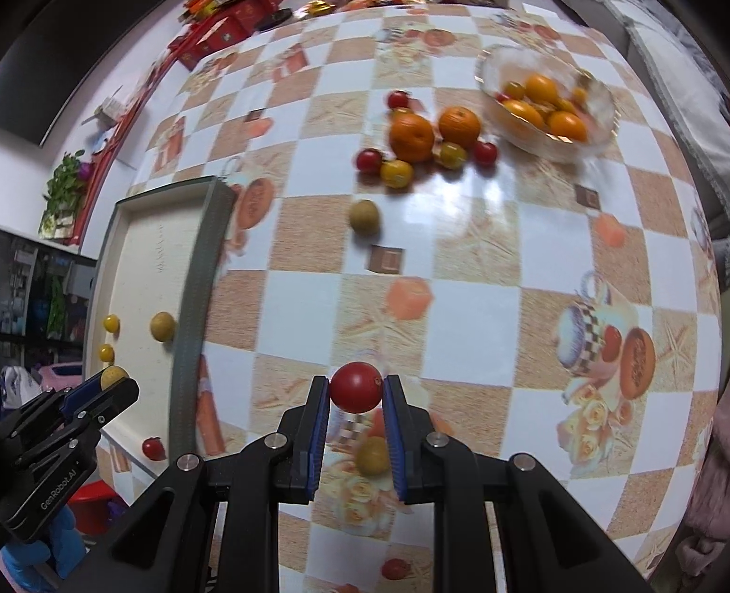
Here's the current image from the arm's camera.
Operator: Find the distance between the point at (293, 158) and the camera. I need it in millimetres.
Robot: Roughly 245 millimetres from the viewpoint.
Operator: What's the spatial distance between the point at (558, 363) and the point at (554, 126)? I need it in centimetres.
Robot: Just about 18.3 centimetres.
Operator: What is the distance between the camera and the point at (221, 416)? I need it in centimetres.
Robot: Somewhere near 21.4 centimetres.
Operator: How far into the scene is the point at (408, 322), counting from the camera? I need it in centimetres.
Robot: Roughly 19.3 centimetres from the viewpoint.
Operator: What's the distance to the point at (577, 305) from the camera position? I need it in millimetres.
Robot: Roughly 165 millimetres.
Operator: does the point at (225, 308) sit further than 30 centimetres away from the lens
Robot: Nope
